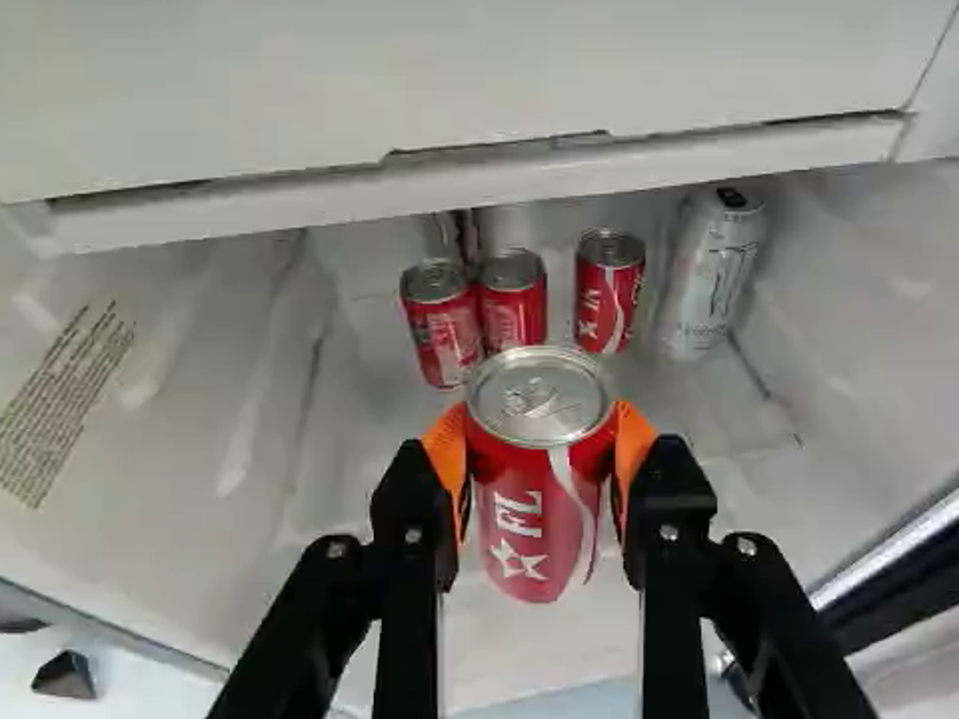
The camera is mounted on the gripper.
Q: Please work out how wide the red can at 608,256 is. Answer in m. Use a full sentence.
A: A grasp on the red can at 608,256 requires a jaw opening of about 0.053 m.
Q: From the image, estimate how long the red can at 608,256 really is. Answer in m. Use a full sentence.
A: Measured along its longest side, the red can at 608,256 is about 0.108 m.
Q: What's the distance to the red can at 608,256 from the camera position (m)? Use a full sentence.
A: From the viewpoint of this photo, the red can at 608,256 is 0.390 m away.
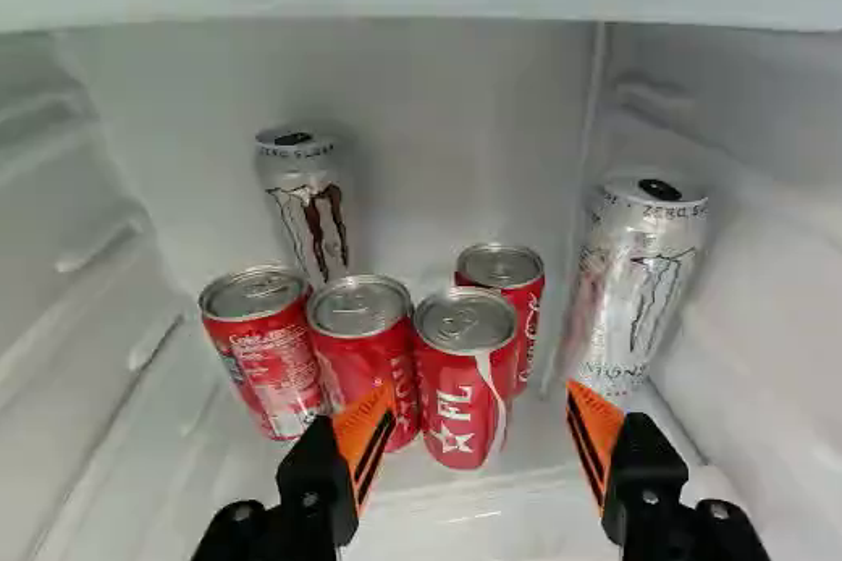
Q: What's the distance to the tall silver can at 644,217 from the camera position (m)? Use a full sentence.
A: From the viewpoint of this photo, the tall silver can at 644,217 is 0.193 m away.
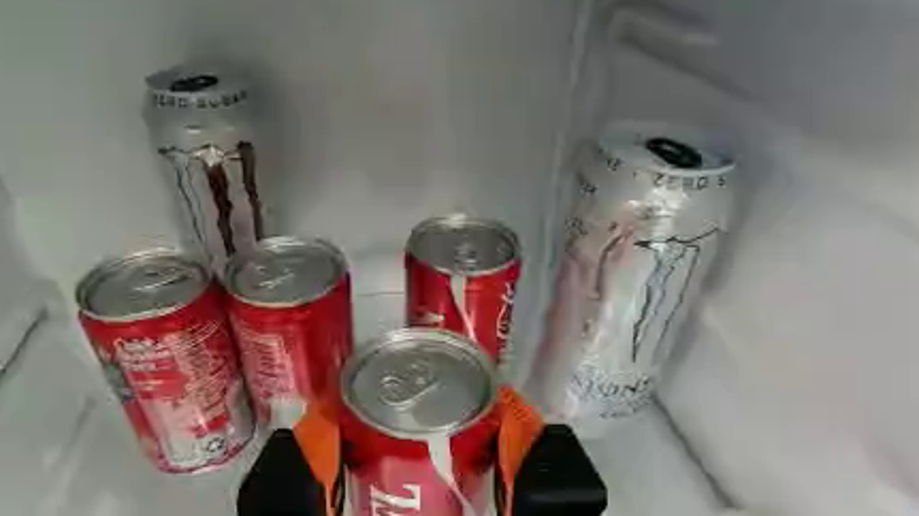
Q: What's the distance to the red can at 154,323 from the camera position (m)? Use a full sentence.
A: From the viewpoint of this photo, the red can at 154,323 is 0.202 m away.
